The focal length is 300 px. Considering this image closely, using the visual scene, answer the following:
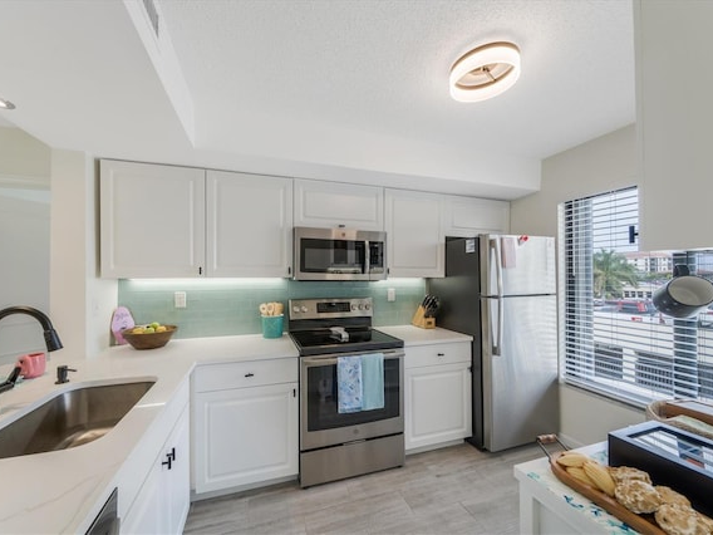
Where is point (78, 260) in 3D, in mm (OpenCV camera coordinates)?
(-1687, -41, 1758)

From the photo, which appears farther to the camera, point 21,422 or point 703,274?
point 703,274

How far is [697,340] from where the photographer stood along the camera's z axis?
1910mm

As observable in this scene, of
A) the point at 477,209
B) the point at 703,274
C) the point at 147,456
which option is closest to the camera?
the point at 147,456

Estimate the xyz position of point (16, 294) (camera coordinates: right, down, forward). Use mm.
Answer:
(-2594, 206, 2195)

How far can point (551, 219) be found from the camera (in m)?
2.71

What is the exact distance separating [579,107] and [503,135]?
0.46 metres

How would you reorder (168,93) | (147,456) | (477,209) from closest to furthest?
(147,456) → (168,93) → (477,209)

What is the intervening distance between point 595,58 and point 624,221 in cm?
127

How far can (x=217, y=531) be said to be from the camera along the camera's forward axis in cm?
162

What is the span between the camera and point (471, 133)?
2272mm

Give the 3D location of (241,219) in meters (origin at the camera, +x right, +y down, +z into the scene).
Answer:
(-0.85, -0.36, 2.19)

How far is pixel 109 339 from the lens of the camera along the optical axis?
202 centimetres

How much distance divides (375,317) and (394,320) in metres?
0.21

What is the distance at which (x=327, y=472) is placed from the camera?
200 cm

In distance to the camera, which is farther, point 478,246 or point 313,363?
point 478,246

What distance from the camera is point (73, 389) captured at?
4.40 feet

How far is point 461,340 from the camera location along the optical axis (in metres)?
2.48

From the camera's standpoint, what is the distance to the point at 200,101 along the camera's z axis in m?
1.74

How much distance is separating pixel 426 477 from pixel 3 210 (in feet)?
12.0

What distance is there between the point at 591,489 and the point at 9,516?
139 centimetres

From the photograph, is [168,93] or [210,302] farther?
[210,302]

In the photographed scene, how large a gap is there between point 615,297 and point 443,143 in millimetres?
1726
